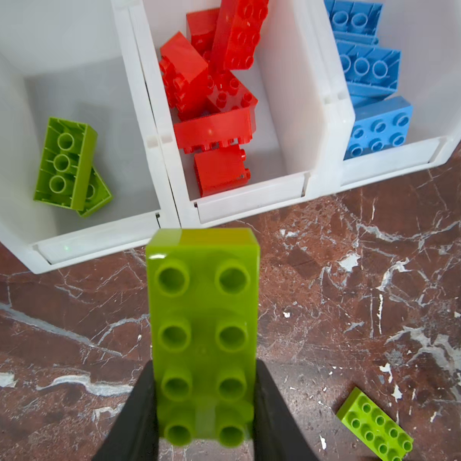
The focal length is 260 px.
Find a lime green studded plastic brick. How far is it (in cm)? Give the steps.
Position in the image: (201, 263)
Opposite edges: (152, 337), (256, 337)
Apparent size = 256 − 152 = 104 px
Physical size ≈ 3.0 cm
Depth = focal length × physical size / apparent size = 260 × 3.0 / 104 = 7.5 cm
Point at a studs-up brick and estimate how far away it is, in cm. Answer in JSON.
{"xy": [382, 119], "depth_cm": 20.3}
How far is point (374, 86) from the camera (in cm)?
21.1
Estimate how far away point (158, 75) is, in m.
0.169
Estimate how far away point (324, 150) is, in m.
0.187
